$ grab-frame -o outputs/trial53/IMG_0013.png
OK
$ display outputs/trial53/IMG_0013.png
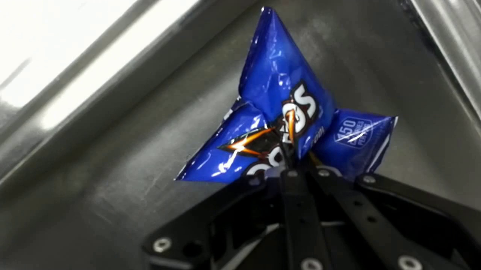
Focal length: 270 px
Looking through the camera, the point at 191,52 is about 0.253 m away.
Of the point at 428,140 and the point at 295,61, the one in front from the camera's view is the point at 295,61.
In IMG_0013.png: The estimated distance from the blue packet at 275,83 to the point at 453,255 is 0.101 m.
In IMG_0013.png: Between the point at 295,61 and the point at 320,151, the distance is 0.053 m.
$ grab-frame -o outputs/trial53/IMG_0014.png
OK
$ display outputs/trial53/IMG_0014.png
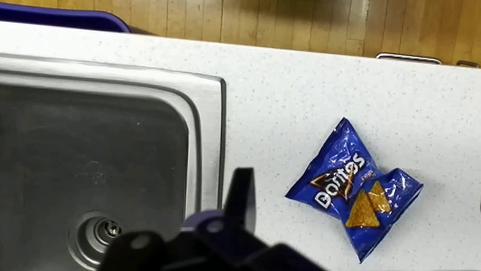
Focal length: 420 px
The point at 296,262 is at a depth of 0.091 m.
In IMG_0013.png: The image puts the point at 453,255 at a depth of 0.093 m.
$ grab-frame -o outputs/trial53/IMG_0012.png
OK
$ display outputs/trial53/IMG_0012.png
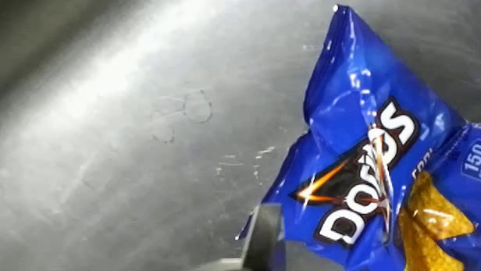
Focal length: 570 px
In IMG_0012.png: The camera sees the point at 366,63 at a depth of 0.245 m.
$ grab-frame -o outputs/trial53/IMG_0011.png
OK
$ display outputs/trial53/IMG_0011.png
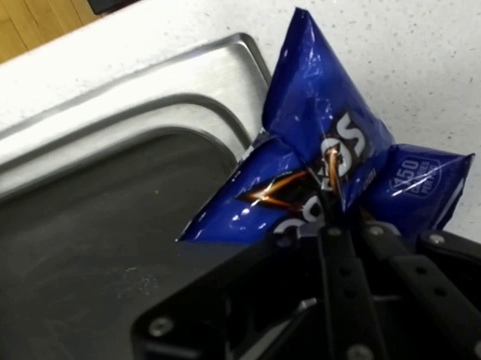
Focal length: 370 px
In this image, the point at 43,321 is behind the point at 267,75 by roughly 0.209 m.
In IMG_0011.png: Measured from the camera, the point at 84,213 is 0.424 m away.
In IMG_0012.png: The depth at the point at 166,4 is 0.294 m.
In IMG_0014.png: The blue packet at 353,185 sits 0.508 m from the camera.
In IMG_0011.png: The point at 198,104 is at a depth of 0.263 m.
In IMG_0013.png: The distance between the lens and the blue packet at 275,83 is 0.145 m.
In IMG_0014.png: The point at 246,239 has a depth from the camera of 0.106 m.
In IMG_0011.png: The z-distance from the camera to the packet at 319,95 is 0.145 m.
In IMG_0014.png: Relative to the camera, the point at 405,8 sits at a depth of 1.297 m.
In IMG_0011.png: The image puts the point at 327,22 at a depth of 0.246 m.
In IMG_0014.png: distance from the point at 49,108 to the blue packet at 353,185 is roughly 0.507 m
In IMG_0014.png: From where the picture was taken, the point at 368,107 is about 0.536 m away.
